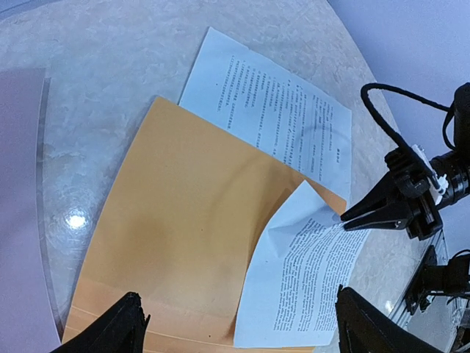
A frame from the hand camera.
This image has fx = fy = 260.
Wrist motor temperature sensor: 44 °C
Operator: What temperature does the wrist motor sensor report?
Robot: The wrist motor sensor reports a temperature of 44 °C.
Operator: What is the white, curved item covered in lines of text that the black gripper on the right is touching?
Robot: A printed sheet of paper
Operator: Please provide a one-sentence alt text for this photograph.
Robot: A black robotic gripper holds a printed sheet of paper over a tan folder on a pale tabletop.
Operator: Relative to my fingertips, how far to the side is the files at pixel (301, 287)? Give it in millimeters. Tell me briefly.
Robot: 84 mm to the right or so.
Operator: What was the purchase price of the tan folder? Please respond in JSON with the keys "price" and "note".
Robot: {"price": null, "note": "The price of the folder cannot be determined from the photo."}
